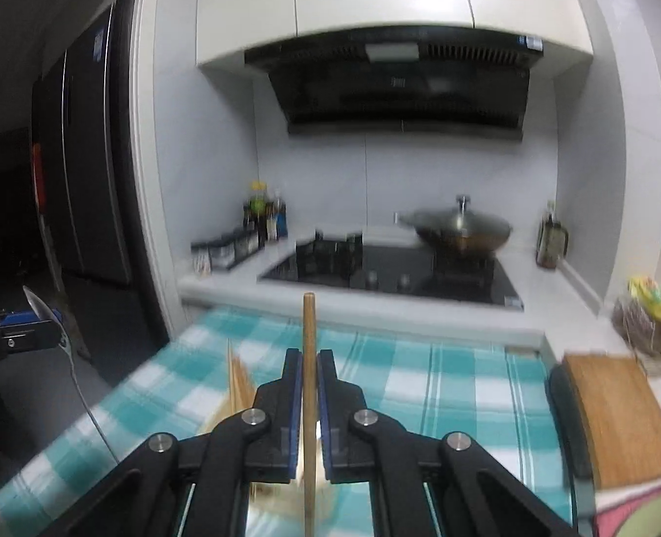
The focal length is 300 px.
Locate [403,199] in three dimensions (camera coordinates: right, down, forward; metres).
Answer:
(0.282, -0.266, 1.123)

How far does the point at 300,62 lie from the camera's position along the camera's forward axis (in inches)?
31.22

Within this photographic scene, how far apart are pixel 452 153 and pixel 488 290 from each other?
1.802 ft

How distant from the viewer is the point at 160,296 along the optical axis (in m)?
0.810

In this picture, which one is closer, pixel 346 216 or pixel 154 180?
pixel 154 180

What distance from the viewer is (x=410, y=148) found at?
1.042 meters

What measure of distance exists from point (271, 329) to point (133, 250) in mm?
501

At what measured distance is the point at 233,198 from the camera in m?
1.107

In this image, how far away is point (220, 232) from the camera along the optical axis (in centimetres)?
104.4

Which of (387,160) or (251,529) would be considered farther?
(387,160)

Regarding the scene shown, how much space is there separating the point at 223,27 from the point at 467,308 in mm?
1108

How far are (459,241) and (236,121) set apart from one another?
3.051 feet

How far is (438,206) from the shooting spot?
108.9 cm

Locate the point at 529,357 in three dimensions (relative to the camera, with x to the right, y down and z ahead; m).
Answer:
(0.454, 0.195, 0.549)

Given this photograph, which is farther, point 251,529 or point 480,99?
point 480,99

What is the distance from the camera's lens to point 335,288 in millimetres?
798

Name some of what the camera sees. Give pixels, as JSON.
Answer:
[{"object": "chopstick", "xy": [309, 329]}]

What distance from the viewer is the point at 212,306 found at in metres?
0.845
